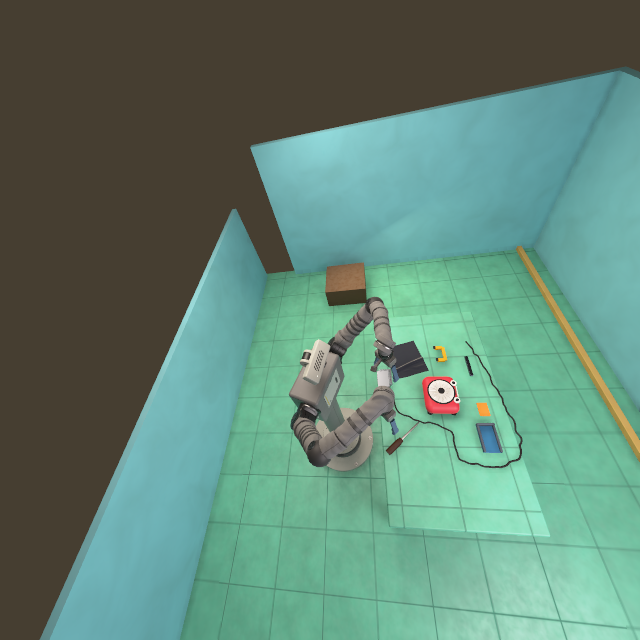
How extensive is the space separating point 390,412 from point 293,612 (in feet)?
6.135

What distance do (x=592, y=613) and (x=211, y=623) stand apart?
2.435m

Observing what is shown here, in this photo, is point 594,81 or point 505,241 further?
point 505,241

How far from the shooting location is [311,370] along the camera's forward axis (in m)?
1.329

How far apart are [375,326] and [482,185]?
2.582 m

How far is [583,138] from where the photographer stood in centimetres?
252.2

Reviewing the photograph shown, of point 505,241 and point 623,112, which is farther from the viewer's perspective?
point 505,241

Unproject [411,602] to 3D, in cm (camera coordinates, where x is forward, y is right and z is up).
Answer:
(183.0, 60.1, -185.6)

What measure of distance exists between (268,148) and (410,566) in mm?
3668

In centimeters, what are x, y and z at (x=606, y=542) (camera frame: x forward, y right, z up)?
(182.0, 187.3, -145.4)

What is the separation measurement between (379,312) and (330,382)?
47.5 centimetres

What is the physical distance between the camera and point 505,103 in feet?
7.721

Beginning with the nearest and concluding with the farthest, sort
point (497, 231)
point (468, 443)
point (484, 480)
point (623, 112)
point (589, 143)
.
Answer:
point (484, 480), point (468, 443), point (623, 112), point (589, 143), point (497, 231)

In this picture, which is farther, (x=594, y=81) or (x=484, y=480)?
(x=594, y=81)

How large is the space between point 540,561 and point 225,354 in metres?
2.879

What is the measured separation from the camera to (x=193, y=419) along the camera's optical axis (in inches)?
89.11

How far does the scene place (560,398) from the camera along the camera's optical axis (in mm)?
2385

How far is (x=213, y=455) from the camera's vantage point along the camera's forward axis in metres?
2.490

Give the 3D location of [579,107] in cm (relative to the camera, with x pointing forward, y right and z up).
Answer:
(234.7, 218.7, 179.1)

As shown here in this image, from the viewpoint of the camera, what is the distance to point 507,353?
271.5 centimetres

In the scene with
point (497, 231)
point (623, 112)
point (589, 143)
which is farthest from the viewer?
point (497, 231)

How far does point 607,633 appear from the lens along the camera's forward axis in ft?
5.257

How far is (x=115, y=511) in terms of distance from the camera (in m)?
1.558
